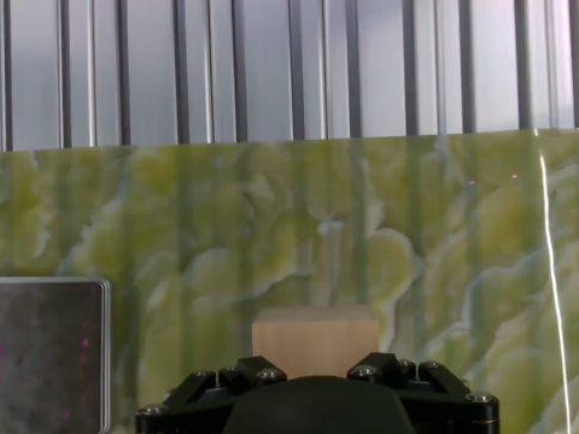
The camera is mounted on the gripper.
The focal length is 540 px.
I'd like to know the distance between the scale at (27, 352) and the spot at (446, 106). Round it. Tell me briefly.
I'd say 33 centimetres.
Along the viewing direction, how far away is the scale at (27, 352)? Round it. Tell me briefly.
I'd estimate 36 centimetres.
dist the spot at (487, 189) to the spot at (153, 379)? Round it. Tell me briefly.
About 27 centimetres apart.
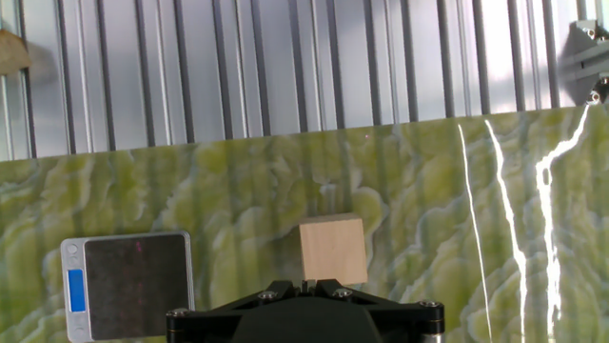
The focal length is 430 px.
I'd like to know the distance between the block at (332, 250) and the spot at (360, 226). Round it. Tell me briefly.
I'd say 3 centimetres.
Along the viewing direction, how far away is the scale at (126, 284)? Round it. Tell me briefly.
I'd estimate 43 centimetres.
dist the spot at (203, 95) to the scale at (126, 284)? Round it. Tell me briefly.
About 21 centimetres apart.
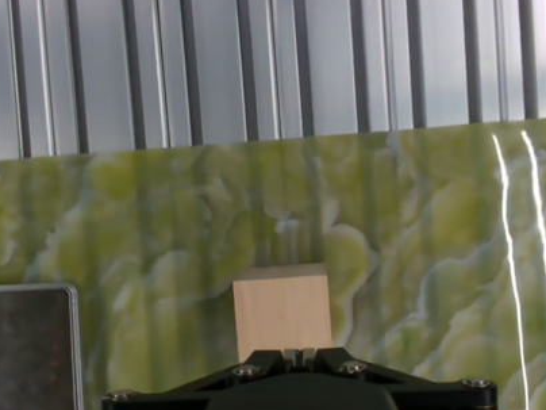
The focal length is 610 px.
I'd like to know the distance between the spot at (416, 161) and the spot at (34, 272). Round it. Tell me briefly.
I'd say 28 centimetres.
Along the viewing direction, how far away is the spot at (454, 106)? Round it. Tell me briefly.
I'd estimate 43 centimetres.
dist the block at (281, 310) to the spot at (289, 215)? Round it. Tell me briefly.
About 8 centimetres apart.
